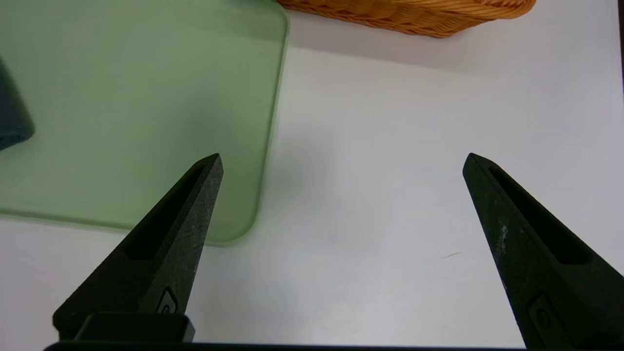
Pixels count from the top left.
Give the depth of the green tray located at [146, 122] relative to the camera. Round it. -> 13 in.
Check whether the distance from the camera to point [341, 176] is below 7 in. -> No.
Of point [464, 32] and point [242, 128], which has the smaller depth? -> Point [242, 128].
